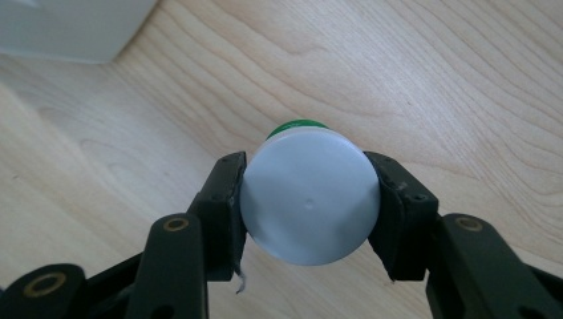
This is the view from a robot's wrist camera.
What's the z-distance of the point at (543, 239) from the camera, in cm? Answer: 16.0 centimetres
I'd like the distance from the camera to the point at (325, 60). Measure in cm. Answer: 14.9 centimetres
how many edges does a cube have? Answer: twelve edges
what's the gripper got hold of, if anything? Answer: it's holding a round object with a white top and a bit of green showing.
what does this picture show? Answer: a close-up from above of black gripper jaws around a round white-topped object over a light wood-grain surface.
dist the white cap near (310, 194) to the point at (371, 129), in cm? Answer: 9.1 centimetres
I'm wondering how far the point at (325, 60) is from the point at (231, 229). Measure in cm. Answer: 10.9 centimetres
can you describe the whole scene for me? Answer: a black two-fingered gripper is reaching in from the bottom of the view, with a round white-topped object between its fingers. a bit of green shows at the far edge of the object. behind it is a light wood-grain surface, with part of a pale grey or white object in the top left corner.
